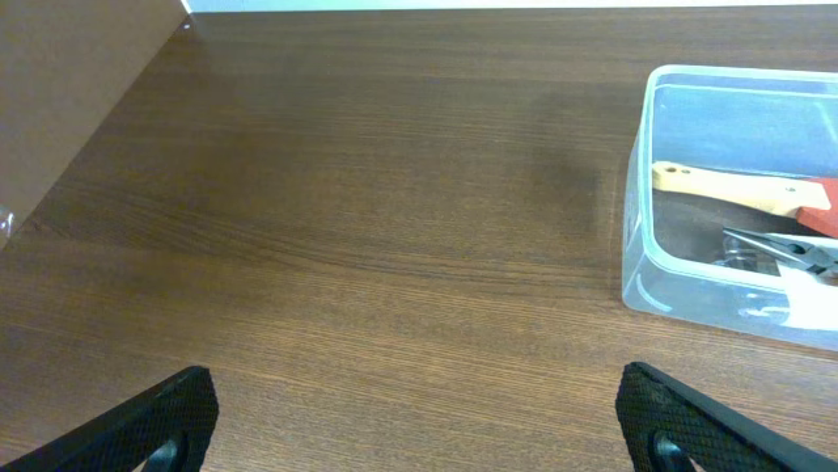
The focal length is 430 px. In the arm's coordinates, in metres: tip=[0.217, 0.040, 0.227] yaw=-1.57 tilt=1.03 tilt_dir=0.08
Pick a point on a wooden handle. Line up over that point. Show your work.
Wooden handle: pixel (775, 196)
Going straight down, the gripper lands at: (461, 468)
Gap right in the picture ≈ 0.267 m
Gap up in the picture ≈ 0.193 m
Picture right, in the arm's axes = (cos(yaw), sin(yaw)) = (cos(-1.57), sin(-1.57)) = (0.001, -1.000)
Picture up, in the arm's axes = (-sin(yaw), cos(yaw)) = (1.000, 0.001)
Move = gap right × picture right + gap up × picture up = 0.267 × (0.001, -1.000) + 0.193 × (1.000, 0.001) = (0.193, -0.267) m
Target = tip + move = (0.217, 0.040) + (0.193, -0.267) = (0.410, -0.227) m
Distance to move = √(0.193² + (-0.267)²) = 0.329 m
Already lined up (within 0.02 m)? 0.329 ≥ 0.02, so no
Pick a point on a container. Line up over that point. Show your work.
Container: pixel (735, 119)
Going straight down, the gripper lands at: (461, 468)
Gap right in the picture ≈ 0.248 m
Gap up in the picture ≈ 0.257 m
Picture right, in the arm's axes = (cos(yaw), sin(yaw)) = (cos(-1.57), sin(-1.57)) = (0.001, -1.000)
Picture up, in the arm's axes = (-sin(yaw), cos(yaw)) = (1.000, 0.001)
Move = gap right × picture right + gap up × picture up = 0.248 × (0.001, -1.000) + 0.257 × (1.000, 0.001) = (0.257, -0.248) m
Target = tip + move = (0.217, 0.040) + (0.257, -0.248) = (0.474, -0.208) m
Distance to move = √(0.257² + (-0.248)²) = 0.357 m
Already lined up (within 0.02 m)? 0.357 ≥ 0.02, so no
